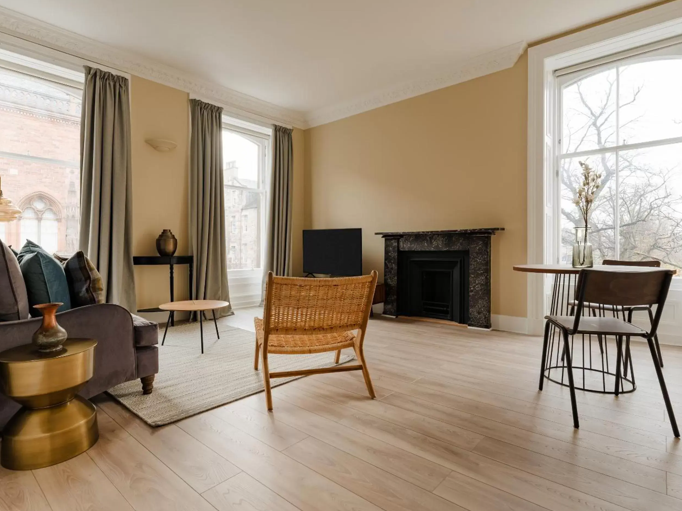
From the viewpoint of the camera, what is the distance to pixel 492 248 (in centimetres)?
428

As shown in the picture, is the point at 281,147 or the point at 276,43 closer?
the point at 276,43

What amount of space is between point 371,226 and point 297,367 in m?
2.89

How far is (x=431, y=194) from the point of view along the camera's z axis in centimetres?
471

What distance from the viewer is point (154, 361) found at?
2.24 m

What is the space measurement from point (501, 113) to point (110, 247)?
4.31 meters

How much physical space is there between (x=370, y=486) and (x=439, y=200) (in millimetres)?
3713

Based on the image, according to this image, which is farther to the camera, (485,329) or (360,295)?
(485,329)

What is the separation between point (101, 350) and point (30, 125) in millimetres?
3010

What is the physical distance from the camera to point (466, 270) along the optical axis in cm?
435

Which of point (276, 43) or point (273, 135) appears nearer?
point (276, 43)

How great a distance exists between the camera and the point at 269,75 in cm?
462

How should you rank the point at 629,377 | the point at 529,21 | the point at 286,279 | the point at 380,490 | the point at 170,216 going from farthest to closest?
the point at 170,216 → the point at 529,21 → the point at 629,377 → the point at 286,279 → the point at 380,490

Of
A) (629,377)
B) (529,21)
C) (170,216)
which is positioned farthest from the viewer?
(170,216)

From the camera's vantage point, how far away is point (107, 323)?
1978mm

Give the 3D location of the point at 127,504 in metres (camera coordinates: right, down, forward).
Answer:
(-0.72, 0.84, 1.29)

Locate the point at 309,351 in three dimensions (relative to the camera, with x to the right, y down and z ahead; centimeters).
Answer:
(-18, 53, 215)

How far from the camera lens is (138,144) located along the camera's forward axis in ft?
13.8

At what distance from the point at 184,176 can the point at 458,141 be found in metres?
3.26

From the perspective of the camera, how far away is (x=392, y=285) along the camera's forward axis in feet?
16.1

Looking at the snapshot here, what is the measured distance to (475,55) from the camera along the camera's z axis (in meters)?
4.20

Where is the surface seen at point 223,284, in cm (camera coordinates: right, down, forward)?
(-150, 37, 490)

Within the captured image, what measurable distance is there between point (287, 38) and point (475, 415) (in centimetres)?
366
